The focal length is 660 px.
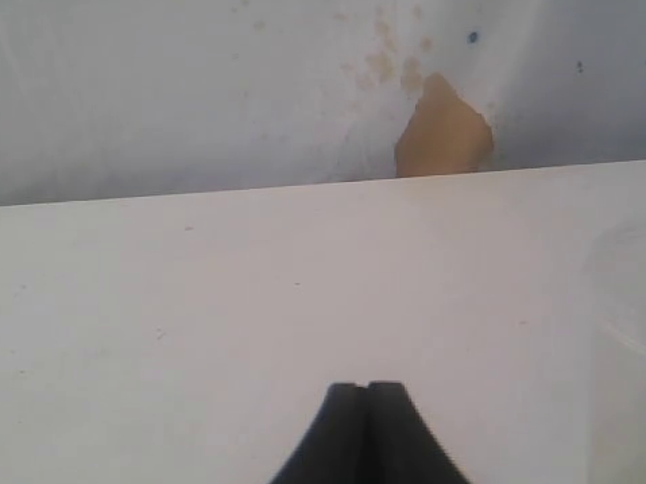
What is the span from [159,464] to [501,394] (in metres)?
0.198

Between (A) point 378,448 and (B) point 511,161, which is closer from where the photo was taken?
(A) point 378,448

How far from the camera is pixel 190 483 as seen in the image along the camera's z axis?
0.361m

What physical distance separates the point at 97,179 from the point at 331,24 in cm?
30.9

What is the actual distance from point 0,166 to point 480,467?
1.995ft

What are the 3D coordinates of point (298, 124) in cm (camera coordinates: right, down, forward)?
(-2.5, -12.0, 68.3)

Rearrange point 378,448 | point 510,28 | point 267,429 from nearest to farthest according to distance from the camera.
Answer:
point 378,448
point 267,429
point 510,28

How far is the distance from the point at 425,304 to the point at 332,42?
28.8cm

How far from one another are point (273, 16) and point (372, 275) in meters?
0.265

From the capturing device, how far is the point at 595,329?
0.423m

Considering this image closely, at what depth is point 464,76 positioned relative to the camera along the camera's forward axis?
0.641 meters

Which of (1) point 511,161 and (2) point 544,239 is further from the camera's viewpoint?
(1) point 511,161

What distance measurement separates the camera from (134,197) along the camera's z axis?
2.319 ft

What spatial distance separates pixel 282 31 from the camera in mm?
616

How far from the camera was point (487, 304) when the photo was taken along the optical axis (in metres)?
0.459

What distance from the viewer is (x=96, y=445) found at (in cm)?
39.6

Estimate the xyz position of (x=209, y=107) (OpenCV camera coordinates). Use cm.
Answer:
(-11.3, -13.5, 67.2)

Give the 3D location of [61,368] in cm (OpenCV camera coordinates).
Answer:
(-17.5, 8.5, 45.9)

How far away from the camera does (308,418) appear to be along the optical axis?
0.345 metres

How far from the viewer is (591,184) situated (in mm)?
594

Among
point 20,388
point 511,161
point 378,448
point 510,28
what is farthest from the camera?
point 511,161

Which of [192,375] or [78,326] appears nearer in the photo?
[192,375]

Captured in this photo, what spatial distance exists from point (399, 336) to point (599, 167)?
1.014 feet
